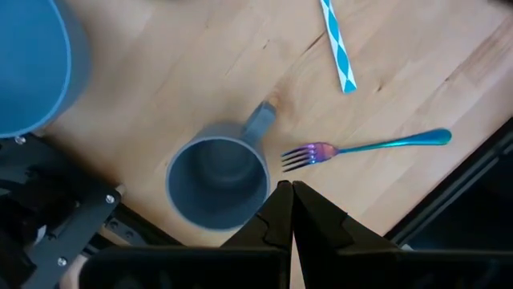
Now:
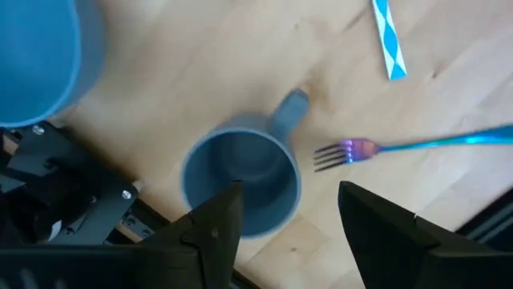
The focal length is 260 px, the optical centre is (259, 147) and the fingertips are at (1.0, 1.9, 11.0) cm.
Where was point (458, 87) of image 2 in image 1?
[398, 99]
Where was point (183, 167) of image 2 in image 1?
[167, 173]
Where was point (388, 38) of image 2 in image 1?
[340, 57]
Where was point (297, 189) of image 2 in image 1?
[267, 189]
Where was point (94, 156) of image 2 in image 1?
[76, 162]
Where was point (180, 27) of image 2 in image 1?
[161, 45]
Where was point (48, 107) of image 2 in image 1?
[38, 119]
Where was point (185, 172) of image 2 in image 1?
[169, 177]
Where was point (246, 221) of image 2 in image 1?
[222, 218]
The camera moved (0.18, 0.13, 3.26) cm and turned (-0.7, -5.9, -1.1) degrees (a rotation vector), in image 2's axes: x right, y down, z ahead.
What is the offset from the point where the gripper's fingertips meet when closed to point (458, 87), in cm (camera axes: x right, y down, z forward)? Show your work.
In image 1: (398, 99)
Lens distortion: small
Corrected for the turn = (398, 99) rotated by (0.7, 5.9, 1.1) degrees = (436, 96)
Parallax in x = 436 − 458 = -22 px
Pixels from centre = 436 − 259 = 177 px
Depth = (focal length × move right − pixels from centre × move ahead) / parallax = (260 × 0.18 − 177 × 3.26) / (-22) = (46.8 − 577.02) / (-22) = -530.22 / (-22) = 24.1 cm
Right of the camera ≈ 18.7 cm
Down from the camera ≈ -5.6 cm
From the fingertips = (right, down, depth) − fingertips = (18.7, -5.6, 24.1) − (1.0, 1.9, 11.0) = (17.7, -7.5, 13.1) cm
Between the fingers? no
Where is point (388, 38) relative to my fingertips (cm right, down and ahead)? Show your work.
In image 1: (340, 57)
Lens distortion: small
Corrected for the turn = (340, 57) rotated by (0.7, 5.9, 1.1) degrees = (373, 52)
Parallax in x = 373 − 388 = -15 px
Pixels from centre = 373 − 259 = 114 px
Depth = (focal length × move right − pixels from centre × move ahead) / parallax = (260 × 0.18 − 114 × 3.26) / (-15) = (46.8 − 371.64) / (-15) = -324.84 / (-15) = 21.7 cm
Right of the camera ≈ 10.9 cm
Down from the camera ≈ -9.2 cm
From the fingertips = (right, down, depth) − fingertips = (10.9, -9.2, 21.7) − (1.0, 1.9, 11.0) = (9.9, -11.1, 10.7) cm
Between the fingers? no
